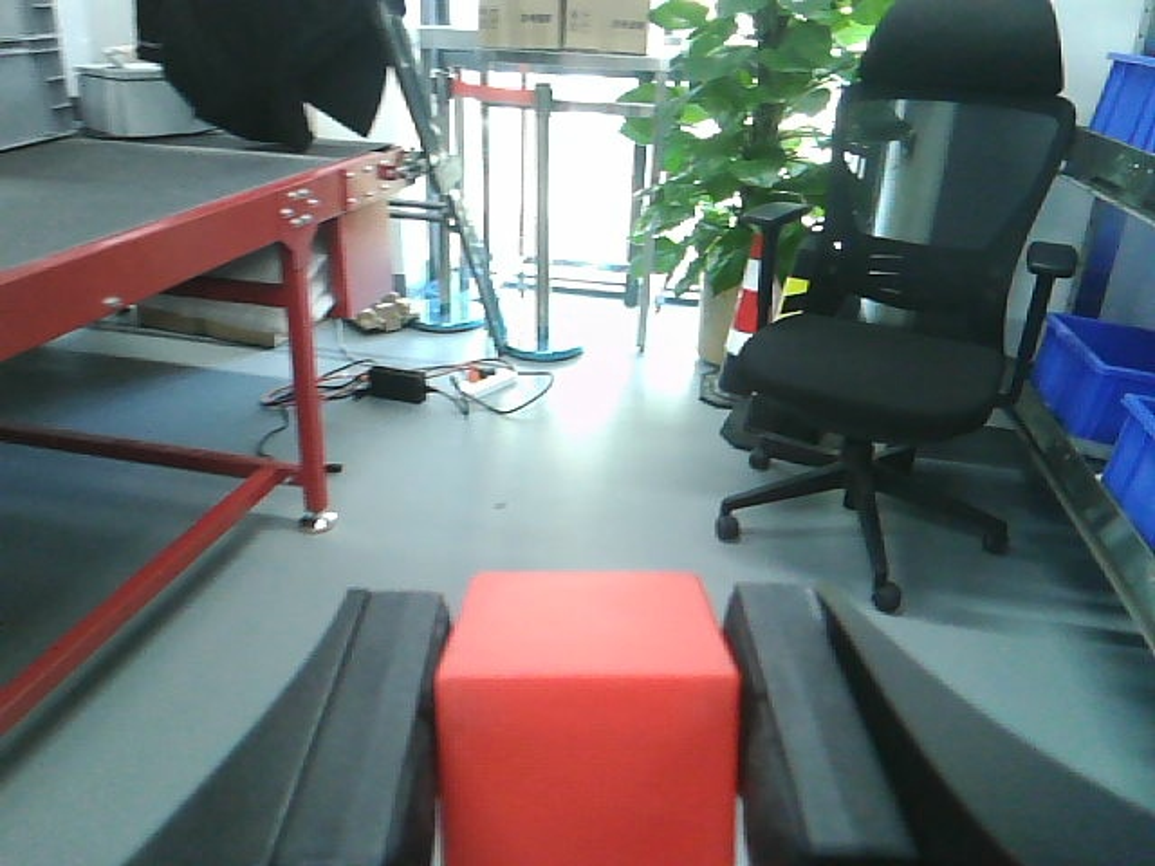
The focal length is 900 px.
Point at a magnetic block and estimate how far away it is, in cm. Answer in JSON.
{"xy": [587, 684], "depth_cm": 9.0}
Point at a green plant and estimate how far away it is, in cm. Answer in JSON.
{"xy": [760, 71], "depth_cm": 248.6}
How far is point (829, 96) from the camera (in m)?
2.442
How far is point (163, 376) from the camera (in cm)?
278.0
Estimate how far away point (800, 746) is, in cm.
8.1
